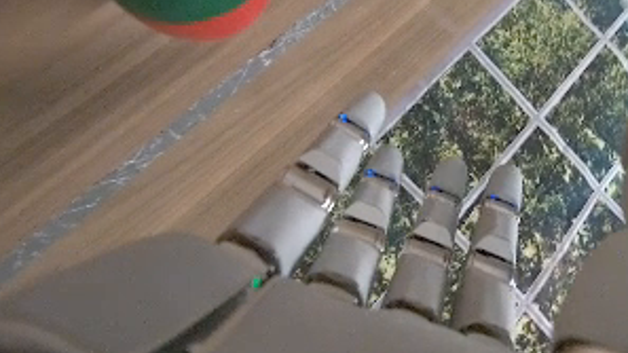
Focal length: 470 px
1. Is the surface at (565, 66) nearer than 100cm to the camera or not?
yes
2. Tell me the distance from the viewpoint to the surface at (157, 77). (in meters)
about 0.251m
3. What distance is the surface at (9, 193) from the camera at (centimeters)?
about 23.5cm
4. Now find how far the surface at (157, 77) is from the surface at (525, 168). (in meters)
about 0.477m
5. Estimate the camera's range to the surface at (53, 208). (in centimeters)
about 26.1cm
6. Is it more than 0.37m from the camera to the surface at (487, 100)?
yes
